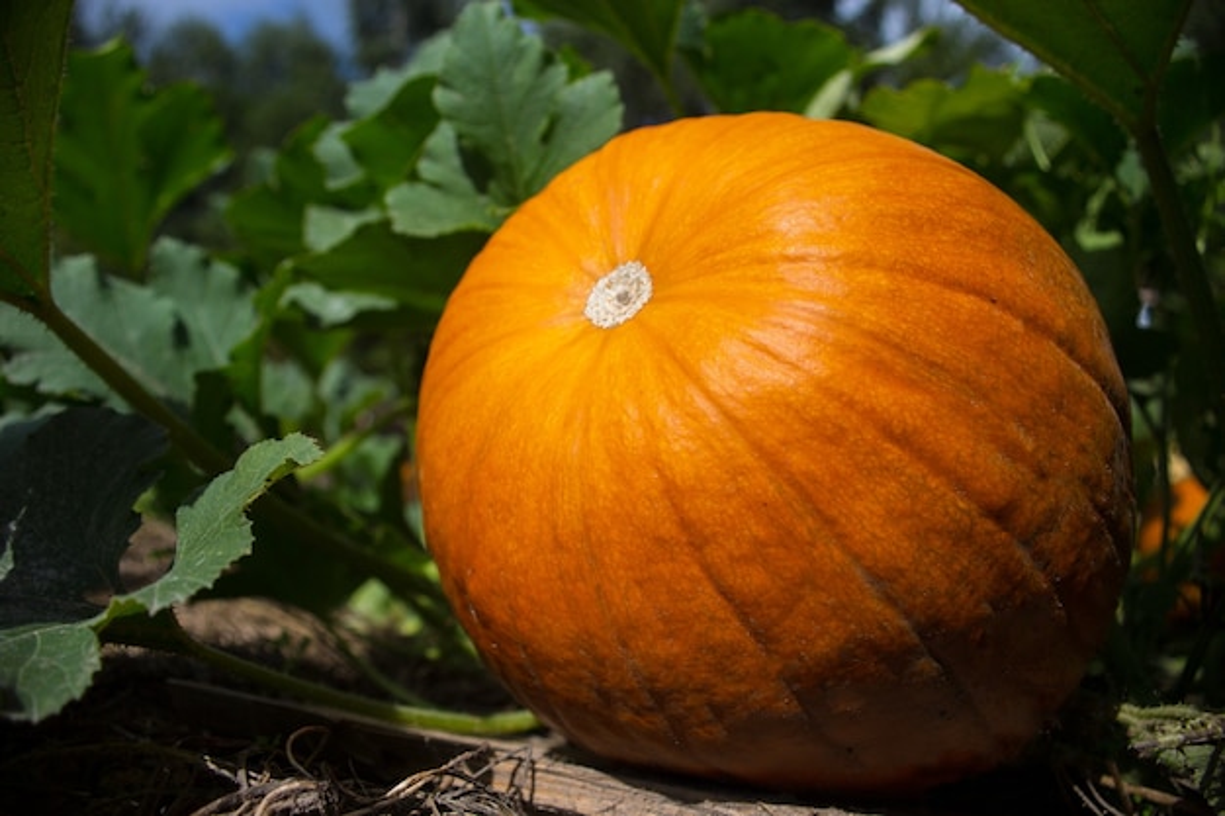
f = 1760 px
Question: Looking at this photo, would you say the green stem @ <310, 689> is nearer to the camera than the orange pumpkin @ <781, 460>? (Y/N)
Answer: N

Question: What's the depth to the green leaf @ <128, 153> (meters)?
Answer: 1.284 m

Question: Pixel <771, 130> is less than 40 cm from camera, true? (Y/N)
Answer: N

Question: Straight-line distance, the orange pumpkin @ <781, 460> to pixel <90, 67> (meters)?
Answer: 0.687 m

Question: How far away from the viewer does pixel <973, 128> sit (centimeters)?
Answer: 118.5 cm

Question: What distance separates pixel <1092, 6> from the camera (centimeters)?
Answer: 91.8 cm

